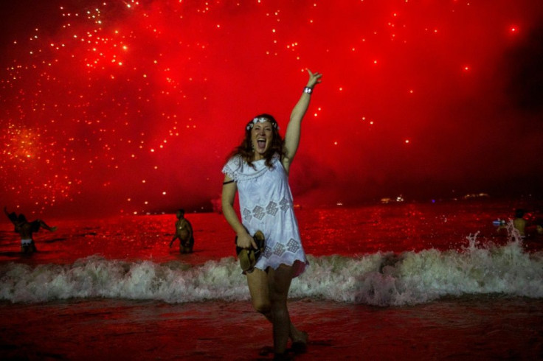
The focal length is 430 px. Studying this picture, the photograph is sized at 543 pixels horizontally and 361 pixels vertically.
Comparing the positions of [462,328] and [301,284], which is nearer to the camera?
[462,328]

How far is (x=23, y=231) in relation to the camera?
18.1m

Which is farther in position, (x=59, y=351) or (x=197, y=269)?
(x=197, y=269)

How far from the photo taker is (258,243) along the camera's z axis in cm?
355

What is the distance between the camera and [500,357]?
3.79m

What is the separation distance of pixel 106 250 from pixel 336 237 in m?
12.2

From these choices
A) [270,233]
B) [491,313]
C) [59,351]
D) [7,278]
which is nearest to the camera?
[270,233]

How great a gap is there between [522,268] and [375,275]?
2.77 m

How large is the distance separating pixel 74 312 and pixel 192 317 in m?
1.92

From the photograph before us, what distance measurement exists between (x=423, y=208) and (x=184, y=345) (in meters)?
78.2

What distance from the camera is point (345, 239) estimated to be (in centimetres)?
2278

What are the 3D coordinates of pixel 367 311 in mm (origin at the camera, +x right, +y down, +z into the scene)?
(1280, 1754, 5730)

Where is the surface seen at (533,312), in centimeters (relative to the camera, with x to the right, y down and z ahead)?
(325, 164, 532)

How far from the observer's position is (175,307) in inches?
255

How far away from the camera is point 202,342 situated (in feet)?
15.0

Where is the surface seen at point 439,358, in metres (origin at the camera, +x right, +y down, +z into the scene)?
(1.49, 1.58, 3.80)

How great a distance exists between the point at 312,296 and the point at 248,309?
3.90 ft

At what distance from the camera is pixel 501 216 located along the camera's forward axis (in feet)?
147

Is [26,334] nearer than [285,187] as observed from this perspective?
No

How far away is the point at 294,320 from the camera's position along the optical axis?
5.41 m

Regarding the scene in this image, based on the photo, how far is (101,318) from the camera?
5859mm

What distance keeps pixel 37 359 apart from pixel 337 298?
4020 mm

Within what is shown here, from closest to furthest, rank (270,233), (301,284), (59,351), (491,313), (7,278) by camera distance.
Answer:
(270,233) → (59,351) → (491,313) → (301,284) → (7,278)
